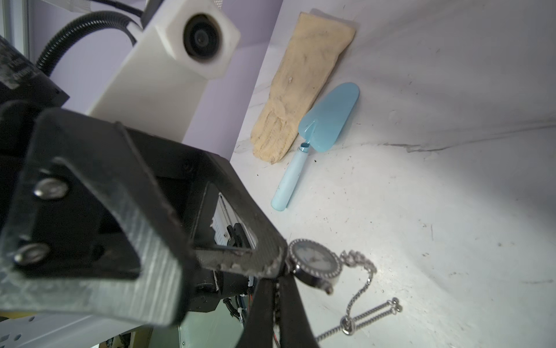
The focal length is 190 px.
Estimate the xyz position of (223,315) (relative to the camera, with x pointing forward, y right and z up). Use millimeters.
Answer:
(444, -115, -310)

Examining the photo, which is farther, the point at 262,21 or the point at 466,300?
the point at 262,21

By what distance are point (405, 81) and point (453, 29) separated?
4.8cm

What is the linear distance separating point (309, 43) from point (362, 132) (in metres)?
0.178

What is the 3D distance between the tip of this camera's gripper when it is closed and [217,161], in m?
0.070

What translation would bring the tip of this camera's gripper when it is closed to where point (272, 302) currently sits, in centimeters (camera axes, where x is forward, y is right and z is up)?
(-2.2, -0.1, 0.4)

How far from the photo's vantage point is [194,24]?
3.67 inches

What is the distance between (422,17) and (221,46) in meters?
0.212

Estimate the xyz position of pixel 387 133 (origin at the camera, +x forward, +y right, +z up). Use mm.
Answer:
(207, 119, 36)

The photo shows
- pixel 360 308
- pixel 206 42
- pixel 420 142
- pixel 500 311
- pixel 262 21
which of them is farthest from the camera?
pixel 262 21

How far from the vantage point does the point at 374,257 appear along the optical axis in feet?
0.657

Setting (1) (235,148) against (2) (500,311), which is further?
(1) (235,148)

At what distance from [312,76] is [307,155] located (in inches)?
4.86

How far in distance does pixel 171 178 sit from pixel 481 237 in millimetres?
217

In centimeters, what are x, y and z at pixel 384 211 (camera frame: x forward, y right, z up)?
(19.8, 11.2, -4.0)

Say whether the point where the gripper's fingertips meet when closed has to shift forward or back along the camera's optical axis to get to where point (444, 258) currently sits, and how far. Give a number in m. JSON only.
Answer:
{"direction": "forward", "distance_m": 0.062}

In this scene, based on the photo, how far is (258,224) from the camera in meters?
0.091

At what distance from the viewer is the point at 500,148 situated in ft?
0.461

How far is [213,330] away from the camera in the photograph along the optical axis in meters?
0.478

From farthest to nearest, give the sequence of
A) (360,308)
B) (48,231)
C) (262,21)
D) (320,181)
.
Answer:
(262,21)
(320,181)
(360,308)
(48,231)

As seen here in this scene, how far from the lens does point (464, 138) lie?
15.7cm

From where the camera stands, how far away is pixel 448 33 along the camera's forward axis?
17.4 cm

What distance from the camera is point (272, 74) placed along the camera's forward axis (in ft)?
1.351

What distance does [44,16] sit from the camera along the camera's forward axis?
0.313 m

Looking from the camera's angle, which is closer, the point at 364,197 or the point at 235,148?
the point at 364,197

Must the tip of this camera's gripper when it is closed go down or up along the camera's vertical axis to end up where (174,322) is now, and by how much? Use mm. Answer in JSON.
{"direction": "up", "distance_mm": 20}

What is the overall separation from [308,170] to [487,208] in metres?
0.184
